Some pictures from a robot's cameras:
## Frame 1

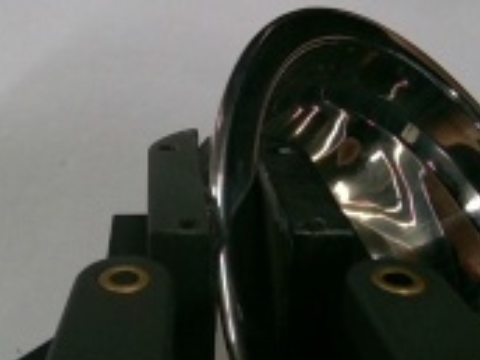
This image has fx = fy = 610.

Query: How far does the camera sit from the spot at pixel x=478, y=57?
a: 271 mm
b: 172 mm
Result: a
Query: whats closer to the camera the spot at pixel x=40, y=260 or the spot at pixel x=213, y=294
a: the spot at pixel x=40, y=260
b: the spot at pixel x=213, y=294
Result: b
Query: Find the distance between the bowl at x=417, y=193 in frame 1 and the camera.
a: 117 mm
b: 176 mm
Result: b
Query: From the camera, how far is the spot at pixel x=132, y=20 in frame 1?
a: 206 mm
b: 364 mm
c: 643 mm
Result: a
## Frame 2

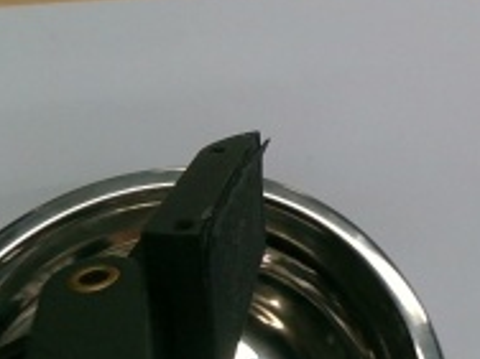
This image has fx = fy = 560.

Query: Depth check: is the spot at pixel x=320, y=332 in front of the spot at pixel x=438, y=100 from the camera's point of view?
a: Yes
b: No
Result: a
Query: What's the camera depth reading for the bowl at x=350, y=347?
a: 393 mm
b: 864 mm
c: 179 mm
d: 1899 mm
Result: c
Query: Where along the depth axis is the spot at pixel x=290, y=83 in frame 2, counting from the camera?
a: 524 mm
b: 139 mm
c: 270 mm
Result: c
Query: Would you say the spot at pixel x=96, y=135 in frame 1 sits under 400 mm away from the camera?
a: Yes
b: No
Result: a
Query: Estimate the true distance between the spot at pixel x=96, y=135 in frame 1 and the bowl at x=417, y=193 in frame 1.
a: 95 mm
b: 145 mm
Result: a
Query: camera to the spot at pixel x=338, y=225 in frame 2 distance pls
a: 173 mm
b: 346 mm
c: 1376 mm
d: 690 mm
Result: a
